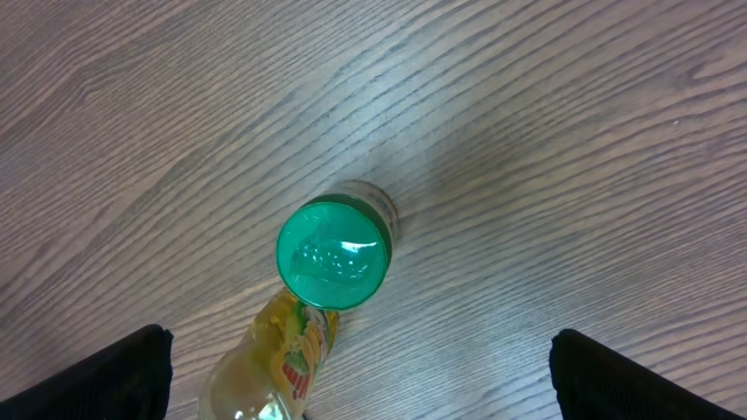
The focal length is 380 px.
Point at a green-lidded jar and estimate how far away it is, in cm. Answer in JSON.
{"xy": [339, 233], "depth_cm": 20.9}
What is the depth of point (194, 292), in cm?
32.6
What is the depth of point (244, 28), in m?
0.275
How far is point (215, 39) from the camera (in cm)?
27.9
